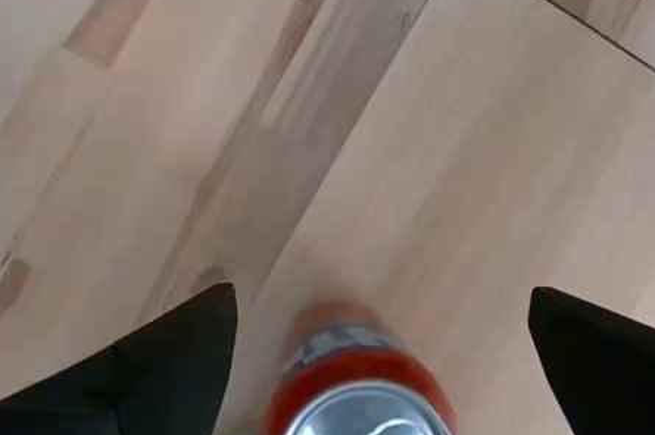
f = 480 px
[request] I need to know whether the can @ column 359, row 422 is less than 4 in from the hand's fingertips. Write 1 for yes and 0 for no.
[reply] 1
